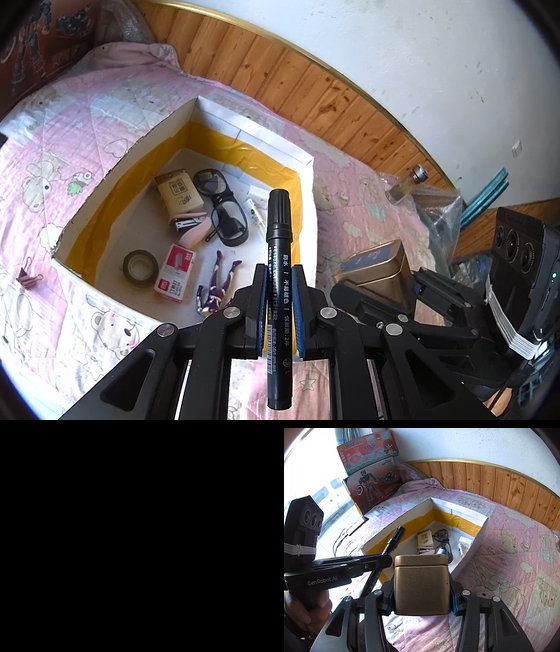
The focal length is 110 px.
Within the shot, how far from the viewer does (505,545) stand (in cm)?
30.9

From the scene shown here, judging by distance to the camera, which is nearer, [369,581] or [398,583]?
[398,583]

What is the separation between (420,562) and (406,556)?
0.013m

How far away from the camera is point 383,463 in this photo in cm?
60.6

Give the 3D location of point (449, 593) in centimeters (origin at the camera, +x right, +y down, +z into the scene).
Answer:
(2.2, 3.9, 7.7)

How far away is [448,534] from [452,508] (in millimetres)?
107

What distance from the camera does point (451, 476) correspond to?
23.08 inches

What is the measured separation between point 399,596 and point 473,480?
694 mm

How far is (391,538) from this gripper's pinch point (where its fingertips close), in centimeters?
6.9

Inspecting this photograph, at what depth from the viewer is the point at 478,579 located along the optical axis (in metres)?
0.267

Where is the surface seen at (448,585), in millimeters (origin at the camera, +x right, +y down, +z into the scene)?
(22, 33, 80)

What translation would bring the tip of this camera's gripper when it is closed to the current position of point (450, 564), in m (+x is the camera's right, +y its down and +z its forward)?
(0.089, 0.026, 0.187)

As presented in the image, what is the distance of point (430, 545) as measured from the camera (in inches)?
13.98

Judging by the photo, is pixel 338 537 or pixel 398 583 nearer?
pixel 398 583

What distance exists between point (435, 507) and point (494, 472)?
422 millimetres

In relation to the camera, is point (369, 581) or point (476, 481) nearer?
point (369, 581)

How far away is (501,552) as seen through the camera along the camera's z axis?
0.975 feet

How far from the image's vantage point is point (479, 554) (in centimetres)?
31.7

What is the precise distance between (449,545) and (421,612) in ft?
0.906

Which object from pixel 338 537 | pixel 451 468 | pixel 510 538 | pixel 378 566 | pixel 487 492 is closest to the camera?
pixel 378 566

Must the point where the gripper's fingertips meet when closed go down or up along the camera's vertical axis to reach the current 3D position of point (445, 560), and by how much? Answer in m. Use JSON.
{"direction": "up", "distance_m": 0.023}

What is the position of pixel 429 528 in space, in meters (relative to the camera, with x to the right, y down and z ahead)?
(0.032, -0.068, 0.431)

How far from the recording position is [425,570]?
83 mm

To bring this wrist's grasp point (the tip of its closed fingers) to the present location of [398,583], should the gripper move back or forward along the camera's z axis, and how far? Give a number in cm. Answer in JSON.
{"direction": "back", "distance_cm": 5.0}

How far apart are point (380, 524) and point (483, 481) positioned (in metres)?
0.649

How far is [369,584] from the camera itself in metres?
0.129

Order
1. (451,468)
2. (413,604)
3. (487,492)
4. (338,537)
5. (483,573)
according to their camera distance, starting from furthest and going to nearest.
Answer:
(338,537)
(451,468)
(487,492)
(483,573)
(413,604)
